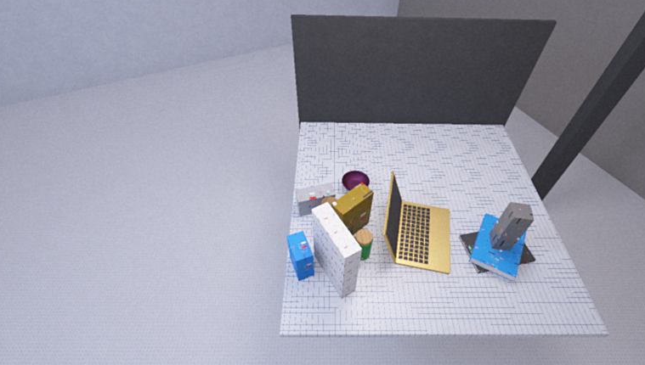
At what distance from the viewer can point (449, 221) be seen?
4.489ft

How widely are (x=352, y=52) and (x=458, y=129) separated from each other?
70.5cm

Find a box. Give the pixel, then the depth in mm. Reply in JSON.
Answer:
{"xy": [312, 197], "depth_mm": 1346}

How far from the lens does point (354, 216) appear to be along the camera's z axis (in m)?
1.247

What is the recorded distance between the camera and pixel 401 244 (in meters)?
1.298

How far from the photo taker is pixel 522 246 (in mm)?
1251

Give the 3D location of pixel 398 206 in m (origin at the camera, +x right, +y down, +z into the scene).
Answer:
(0.311, 0.098, 1.363)

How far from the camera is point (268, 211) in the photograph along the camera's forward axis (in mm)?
2439

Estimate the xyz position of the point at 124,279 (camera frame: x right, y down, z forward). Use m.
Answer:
(-1.191, 0.588, 2.119)

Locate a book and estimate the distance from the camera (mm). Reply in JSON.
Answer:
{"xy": [494, 256], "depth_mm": 1225}

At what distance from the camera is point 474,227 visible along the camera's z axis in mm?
1362

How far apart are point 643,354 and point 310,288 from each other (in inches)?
77.08

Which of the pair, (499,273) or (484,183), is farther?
(484,183)

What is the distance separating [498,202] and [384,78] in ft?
2.487

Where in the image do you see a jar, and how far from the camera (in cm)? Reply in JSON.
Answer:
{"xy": [364, 243], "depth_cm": 118.1}

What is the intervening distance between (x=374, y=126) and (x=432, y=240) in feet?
2.374

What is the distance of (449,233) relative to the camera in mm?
1328

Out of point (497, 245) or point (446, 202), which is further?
point (446, 202)

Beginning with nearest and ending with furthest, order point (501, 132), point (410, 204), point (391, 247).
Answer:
point (391, 247)
point (410, 204)
point (501, 132)

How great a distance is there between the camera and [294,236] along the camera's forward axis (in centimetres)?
117.1
